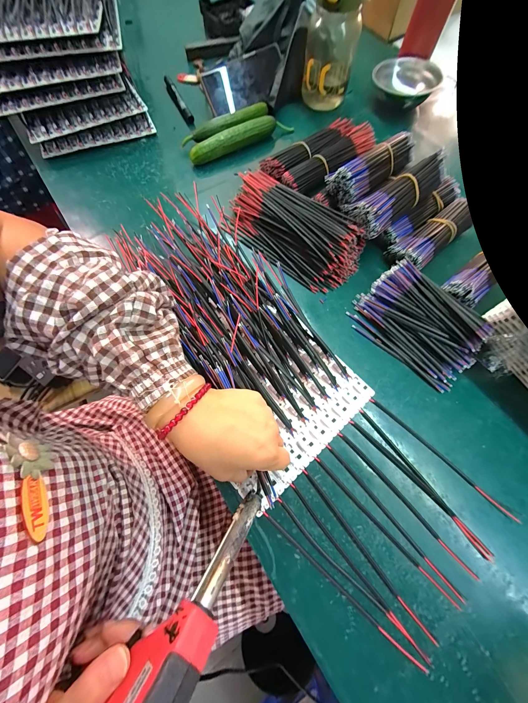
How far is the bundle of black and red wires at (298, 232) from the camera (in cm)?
37.2
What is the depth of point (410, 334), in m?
0.313
